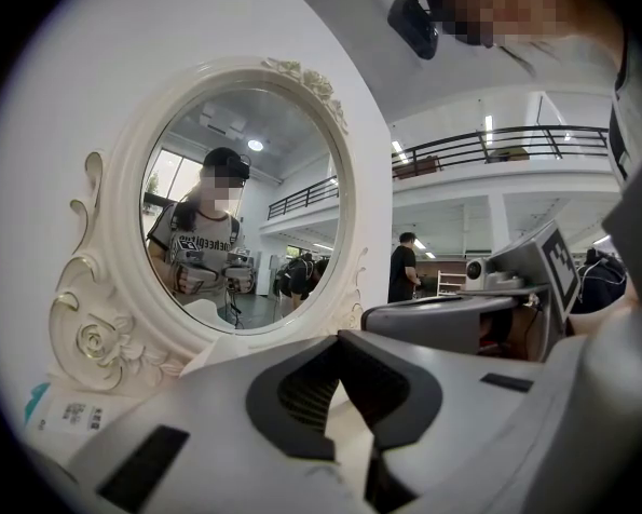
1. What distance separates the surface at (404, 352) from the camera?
Roughly 6.9 cm
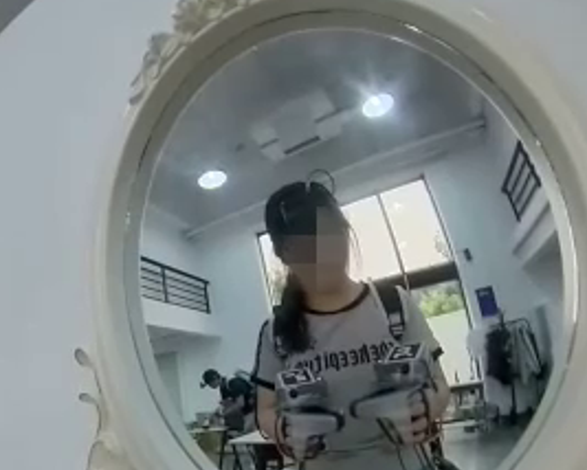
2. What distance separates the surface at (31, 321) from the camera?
Roughly 45.1 cm
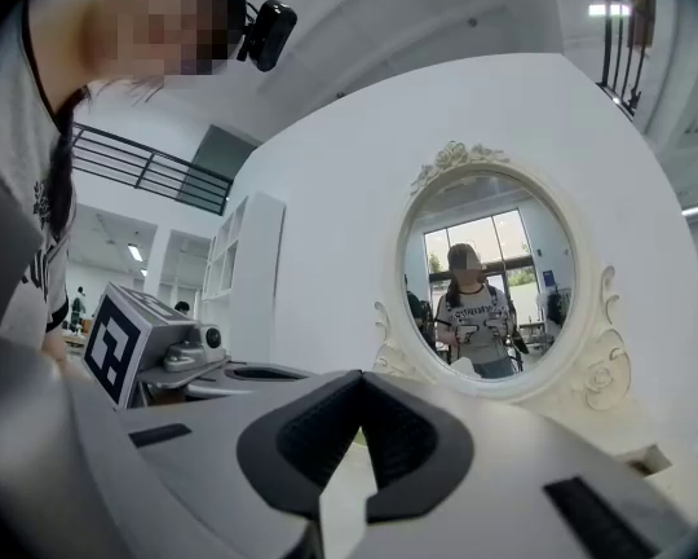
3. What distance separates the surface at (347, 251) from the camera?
Roughly 75.4 cm
